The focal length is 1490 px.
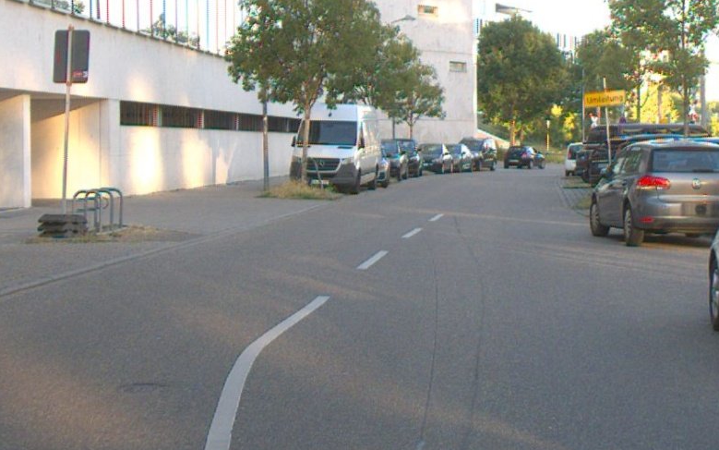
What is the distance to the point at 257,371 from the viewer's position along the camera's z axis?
33.4 ft

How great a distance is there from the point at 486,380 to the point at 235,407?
181 cm

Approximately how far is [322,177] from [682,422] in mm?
34526

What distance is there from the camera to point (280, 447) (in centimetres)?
768

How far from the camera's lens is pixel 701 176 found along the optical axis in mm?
21198

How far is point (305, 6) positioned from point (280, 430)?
31.7 meters

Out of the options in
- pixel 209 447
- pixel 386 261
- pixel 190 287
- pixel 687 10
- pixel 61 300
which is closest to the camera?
pixel 209 447

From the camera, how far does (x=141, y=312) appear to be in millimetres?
13511

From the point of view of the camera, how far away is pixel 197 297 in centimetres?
1479

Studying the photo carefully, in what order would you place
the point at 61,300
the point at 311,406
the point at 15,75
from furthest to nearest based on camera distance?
the point at 15,75 > the point at 61,300 > the point at 311,406

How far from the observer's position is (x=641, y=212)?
70.2 ft

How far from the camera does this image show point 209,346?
37.3ft

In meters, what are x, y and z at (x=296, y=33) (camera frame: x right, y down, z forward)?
(-1.64, -4.75, 38.72)

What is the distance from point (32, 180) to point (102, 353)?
86.2 feet

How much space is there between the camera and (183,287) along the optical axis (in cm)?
1584

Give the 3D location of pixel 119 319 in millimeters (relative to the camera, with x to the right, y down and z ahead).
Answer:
(-2089, 774, 13096)

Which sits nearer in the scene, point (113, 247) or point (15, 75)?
point (113, 247)

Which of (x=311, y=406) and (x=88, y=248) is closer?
(x=311, y=406)

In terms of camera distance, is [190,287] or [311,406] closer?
[311,406]

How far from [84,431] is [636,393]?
11.2ft

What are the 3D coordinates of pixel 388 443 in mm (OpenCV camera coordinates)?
(150, 1066, 7764)

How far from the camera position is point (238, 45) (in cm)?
4062

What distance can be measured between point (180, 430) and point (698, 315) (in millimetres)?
6682
